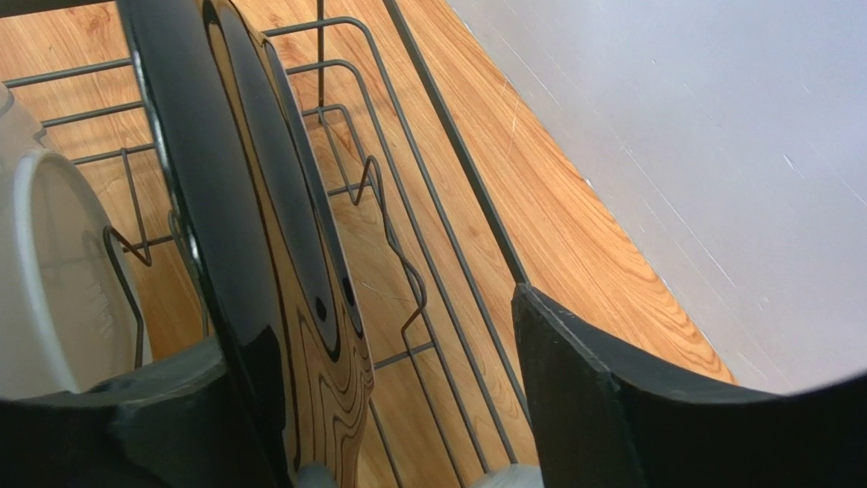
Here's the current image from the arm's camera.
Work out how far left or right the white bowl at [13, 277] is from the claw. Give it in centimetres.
10.0 left
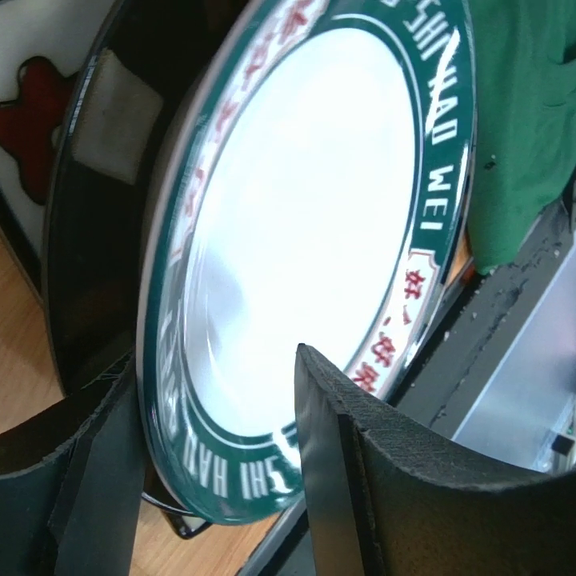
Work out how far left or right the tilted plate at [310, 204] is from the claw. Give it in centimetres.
2.9 right
